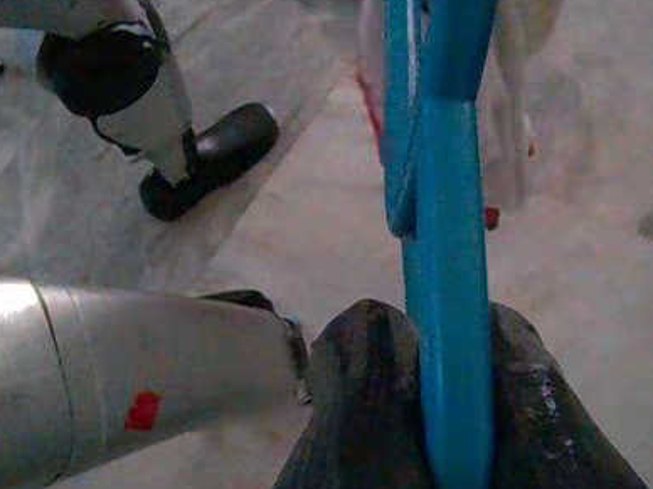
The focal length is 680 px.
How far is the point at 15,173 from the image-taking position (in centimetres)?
86.1

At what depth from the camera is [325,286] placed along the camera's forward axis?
74.5cm

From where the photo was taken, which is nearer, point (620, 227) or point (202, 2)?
point (620, 227)

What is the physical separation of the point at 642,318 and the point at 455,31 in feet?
2.231

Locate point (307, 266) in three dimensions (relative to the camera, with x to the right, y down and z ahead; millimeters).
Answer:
(-21, 26, 754)

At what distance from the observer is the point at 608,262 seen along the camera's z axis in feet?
2.276

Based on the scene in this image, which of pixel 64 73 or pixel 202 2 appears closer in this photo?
pixel 64 73

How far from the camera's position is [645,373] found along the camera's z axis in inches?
26.04

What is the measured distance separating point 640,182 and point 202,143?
474 millimetres

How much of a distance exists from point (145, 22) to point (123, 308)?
0.847 ft

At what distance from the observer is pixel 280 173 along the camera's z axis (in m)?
0.783

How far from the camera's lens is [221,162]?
2.504 feet

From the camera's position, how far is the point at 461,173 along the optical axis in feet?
0.253

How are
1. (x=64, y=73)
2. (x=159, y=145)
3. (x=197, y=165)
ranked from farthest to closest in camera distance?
(x=197, y=165) > (x=159, y=145) > (x=64, y=73)

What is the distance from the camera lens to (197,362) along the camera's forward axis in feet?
1.070

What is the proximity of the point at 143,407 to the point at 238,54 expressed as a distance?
612 millimetres

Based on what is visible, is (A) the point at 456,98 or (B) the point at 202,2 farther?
(B) the point at 202,2

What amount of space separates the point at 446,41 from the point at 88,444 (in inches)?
9.25

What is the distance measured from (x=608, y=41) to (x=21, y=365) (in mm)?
707

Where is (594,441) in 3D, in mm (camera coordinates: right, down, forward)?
(26, 19, 63)

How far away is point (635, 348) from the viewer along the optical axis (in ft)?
2.195

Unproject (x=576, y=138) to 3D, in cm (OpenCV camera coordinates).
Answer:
(27.2, -11.5, 73.0)

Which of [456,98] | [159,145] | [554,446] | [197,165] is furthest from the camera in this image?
[197,165]
